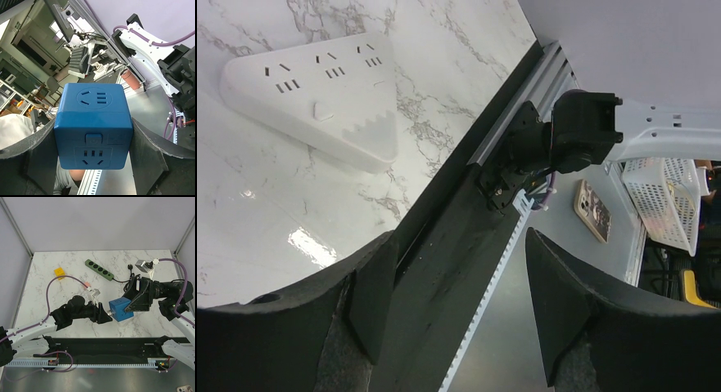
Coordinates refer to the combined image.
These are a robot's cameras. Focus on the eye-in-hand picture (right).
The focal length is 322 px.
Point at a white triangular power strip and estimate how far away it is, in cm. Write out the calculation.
Position in the image: (321, 98)
Opposite edges: (243, 114), (396, 100)
Size in the image = sqrt((396 - 243)^2 + (114 - 100)^2) = 154 px
Real size: about 12.0 cm
Depth = focal length * real size / size in the image = 322 * 12.0 / 154 = 25.1 cm
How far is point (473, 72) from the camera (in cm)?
44.4
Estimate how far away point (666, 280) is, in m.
3.00
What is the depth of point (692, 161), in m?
0.93
